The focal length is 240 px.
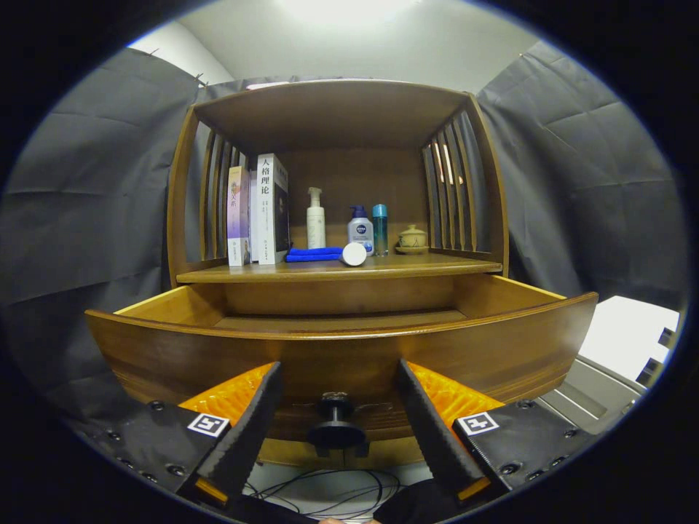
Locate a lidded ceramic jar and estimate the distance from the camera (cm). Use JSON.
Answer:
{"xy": [412, 239], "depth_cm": 57.0}

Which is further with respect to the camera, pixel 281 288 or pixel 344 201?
pixel 344 201

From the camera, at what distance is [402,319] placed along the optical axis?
0.436 m

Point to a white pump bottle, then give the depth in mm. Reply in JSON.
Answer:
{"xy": [314, 218], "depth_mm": 554}

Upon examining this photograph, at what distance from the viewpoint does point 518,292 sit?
25.4 centimetres

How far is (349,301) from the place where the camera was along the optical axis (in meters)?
0.450

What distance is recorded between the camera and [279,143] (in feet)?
1.839

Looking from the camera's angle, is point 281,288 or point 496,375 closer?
point 496,375

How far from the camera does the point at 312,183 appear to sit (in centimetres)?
63.9

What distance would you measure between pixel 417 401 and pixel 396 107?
540 millimetres

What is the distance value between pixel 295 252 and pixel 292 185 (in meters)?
0.275

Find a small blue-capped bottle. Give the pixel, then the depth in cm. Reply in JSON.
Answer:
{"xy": [360, 227], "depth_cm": 55.3}

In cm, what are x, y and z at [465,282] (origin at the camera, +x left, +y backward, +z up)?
(-21.8, -40.9, -4.3)

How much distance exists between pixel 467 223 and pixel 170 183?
577 millimetres

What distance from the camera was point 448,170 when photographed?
19.83 inches

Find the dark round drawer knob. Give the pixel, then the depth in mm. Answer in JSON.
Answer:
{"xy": [336, 429], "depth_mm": 101}

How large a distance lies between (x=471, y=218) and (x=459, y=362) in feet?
1.218

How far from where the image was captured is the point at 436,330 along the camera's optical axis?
0.134m

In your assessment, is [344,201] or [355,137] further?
[344,201]

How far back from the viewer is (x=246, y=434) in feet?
0.208

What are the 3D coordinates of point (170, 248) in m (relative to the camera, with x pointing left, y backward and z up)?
(0.290, -0.306, 0.029)

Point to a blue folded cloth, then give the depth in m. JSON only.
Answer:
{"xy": [314, 252], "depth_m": 0.502}
